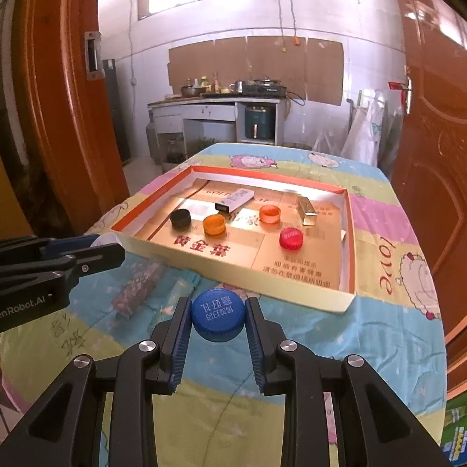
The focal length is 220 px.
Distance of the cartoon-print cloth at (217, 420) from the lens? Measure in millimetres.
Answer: Roughly 129 millimetres.
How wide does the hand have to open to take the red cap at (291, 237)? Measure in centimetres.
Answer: Probably around 2.9 centimetres.
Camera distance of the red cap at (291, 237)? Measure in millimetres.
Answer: Around 258 millimetres.
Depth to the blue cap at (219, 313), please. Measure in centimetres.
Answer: 11.2 centimetres.
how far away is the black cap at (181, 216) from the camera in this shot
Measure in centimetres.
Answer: Maybe 30.8 centimetres.
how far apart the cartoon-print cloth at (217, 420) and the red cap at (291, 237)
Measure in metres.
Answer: Roughly 0.210 metres in a straight line.
